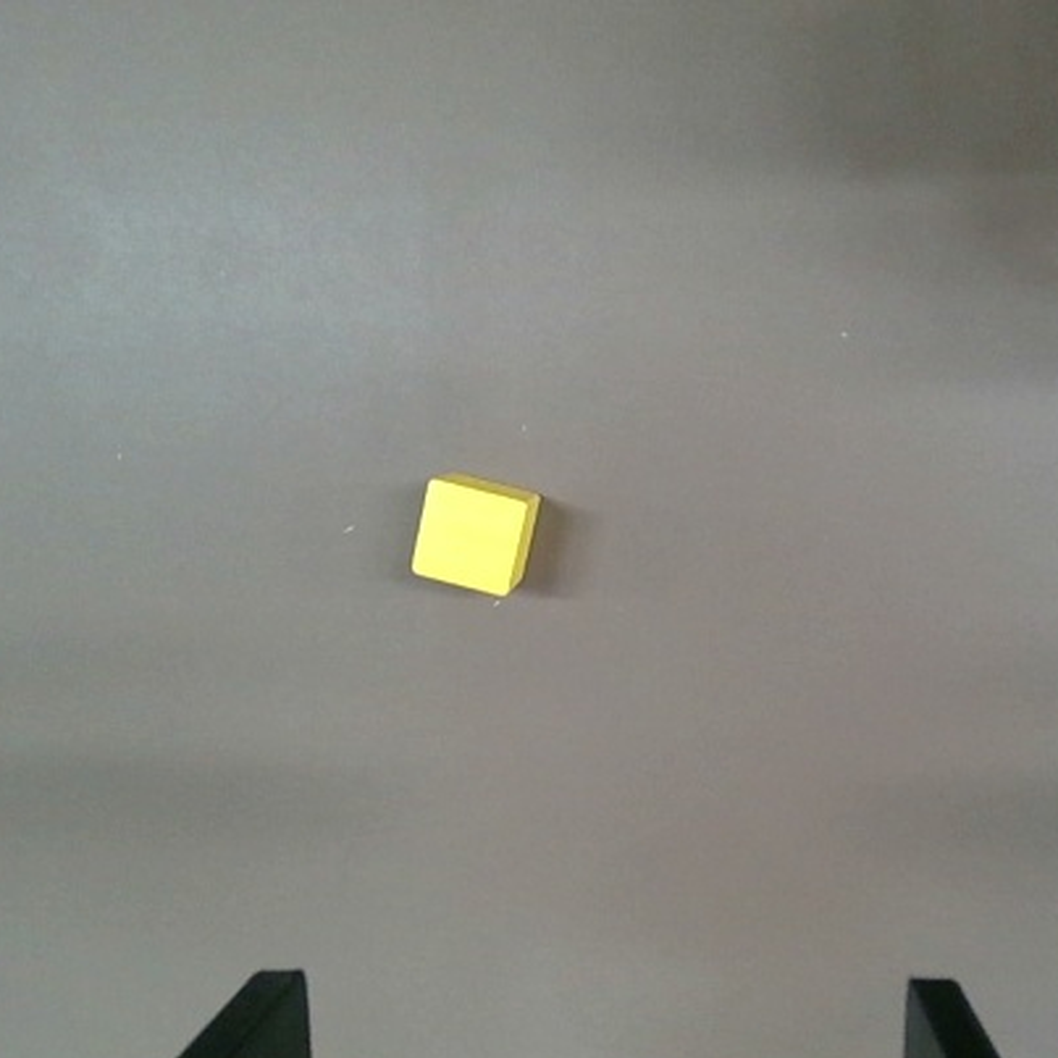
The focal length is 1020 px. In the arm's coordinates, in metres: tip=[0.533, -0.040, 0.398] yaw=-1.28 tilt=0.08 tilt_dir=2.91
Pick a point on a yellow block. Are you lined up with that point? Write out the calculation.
Yellow block: pixel (476, 523)
Going straight down, the gripper lands at: (687, 605)
Gap right in the picture ≈ -0.102 m
Gap up in the picture ≈ 0.050 m
Picture right, in the arm's axes = (cos(yaw), sin(yaw)) = (cos(-1.28), sin(-1.28)) = (0.287, -0.958)
Picture up, in the arm's axes = (-sin(yaw), cos(yaw)) = (0.958, 0.287)
Move = gap right · picture right + gap up · picture up = -0.102 · (0.287, -0.958) + 0.050 · (0.958, 0.287) = (0.019, 0.112) m
Target = tip + move = (0.533, -0.040) + (0.019, 0.112) = (0.552, 0.072) m
Length of the move = √(0.019² + 0.112²) = 0.114 m
Lined up (within 0.02 m)? 0.114 ≥ 0.02, so no
